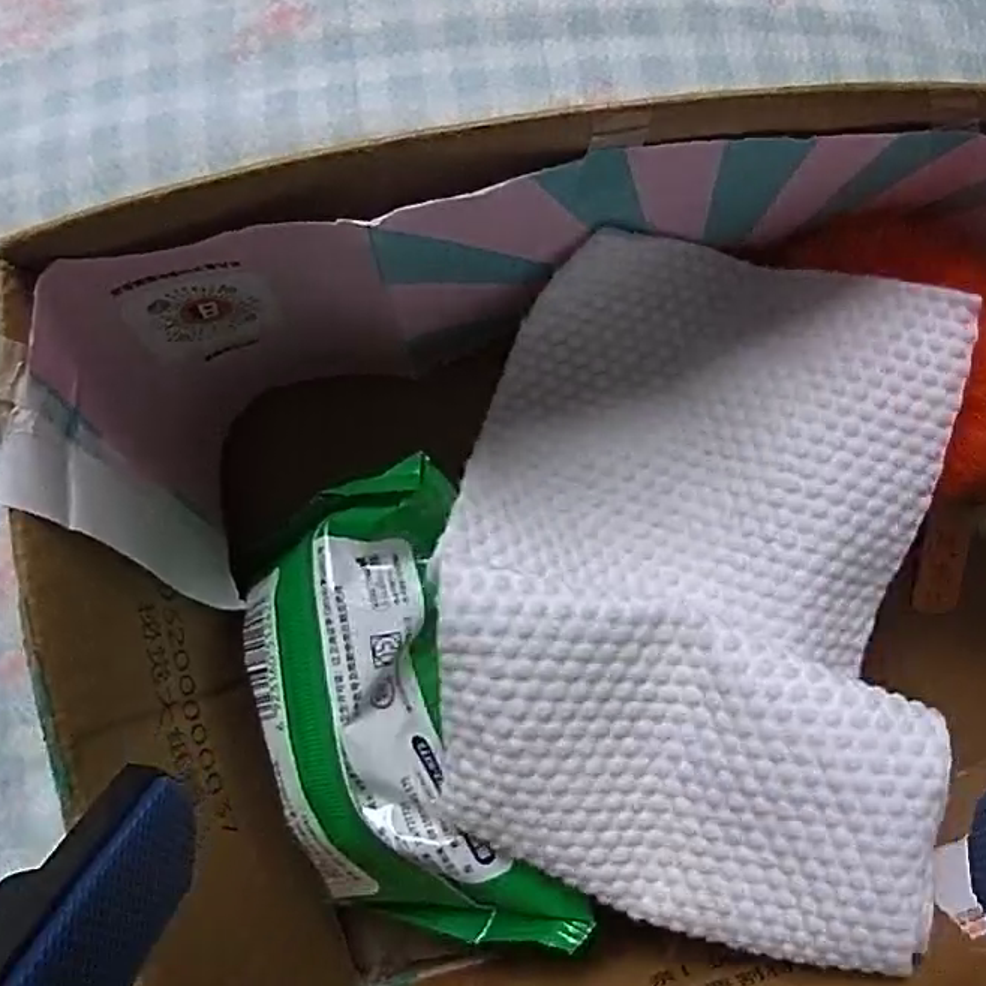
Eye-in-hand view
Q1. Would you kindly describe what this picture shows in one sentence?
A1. A white bumpy-textured cloth lies partly over a green and white packet in an open cardboard box, with a fuzzy orange item to the right and blue gripper jaws at the lower edges.

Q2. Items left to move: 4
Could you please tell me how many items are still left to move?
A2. 4 items

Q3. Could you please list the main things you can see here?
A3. Cardboard box, green packet, white textured cloth, fuzzy orange item, blue gripper jaws

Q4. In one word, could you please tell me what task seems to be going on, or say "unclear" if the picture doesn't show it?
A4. Unclear

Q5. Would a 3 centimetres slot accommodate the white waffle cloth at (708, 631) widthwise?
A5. No.

